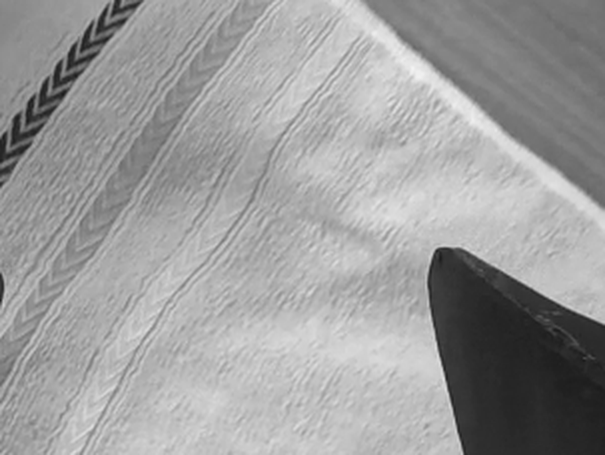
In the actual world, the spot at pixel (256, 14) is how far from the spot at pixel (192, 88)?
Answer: About 2.9 cm, straight-line.
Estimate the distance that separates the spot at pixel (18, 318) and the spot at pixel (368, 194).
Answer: About 11.0 cm apart.
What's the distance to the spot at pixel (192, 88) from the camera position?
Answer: The depth is 21.3 cm.
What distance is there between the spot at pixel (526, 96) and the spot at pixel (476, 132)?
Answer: About 2.5 cm, straight-line.
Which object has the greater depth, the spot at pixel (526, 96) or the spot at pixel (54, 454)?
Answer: The spot at pixel (526, 96) is the farther one.
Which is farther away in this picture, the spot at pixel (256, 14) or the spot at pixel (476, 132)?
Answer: The spot at pixel (476, 132) is more distant.
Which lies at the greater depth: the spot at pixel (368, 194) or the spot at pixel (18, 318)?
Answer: The spot at pixel (368, 194) sits farther back.
